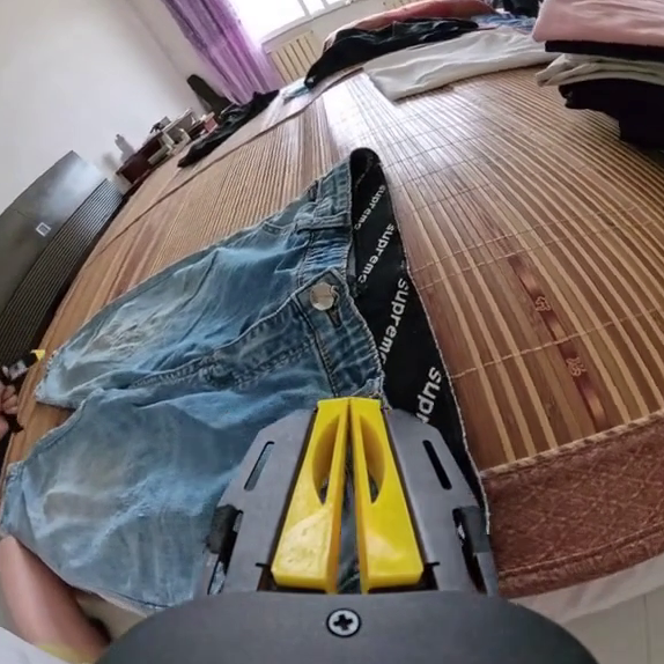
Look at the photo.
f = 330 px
[INFO] the point at x=622, y=305 depth from viewpoint: 18.1 cm
[INFO] viewer distance to the point at x=297, y=93: 132.2 cm
[INFO] true distance the point at x=501, y=245 to the point at x=622, y=305: 11.7 cm
